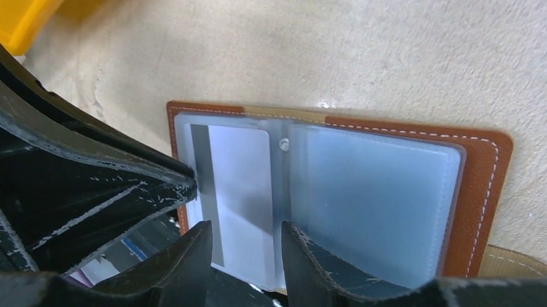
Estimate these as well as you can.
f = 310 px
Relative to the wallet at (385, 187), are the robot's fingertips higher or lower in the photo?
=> Lower.
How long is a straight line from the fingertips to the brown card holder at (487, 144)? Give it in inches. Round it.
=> Approximately 4 inches.
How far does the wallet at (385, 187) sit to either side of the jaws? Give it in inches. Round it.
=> 2 inches right.
